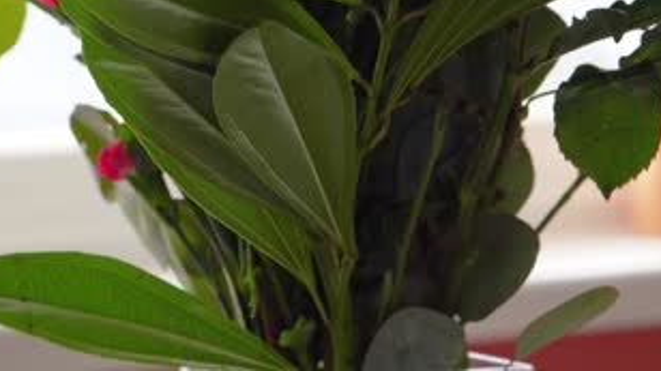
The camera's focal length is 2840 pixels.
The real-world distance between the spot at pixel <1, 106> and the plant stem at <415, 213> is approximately 78 cm.
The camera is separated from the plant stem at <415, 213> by 95 cm.
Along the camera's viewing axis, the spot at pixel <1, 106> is 169 cm out.
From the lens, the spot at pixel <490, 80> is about 98 cm away.
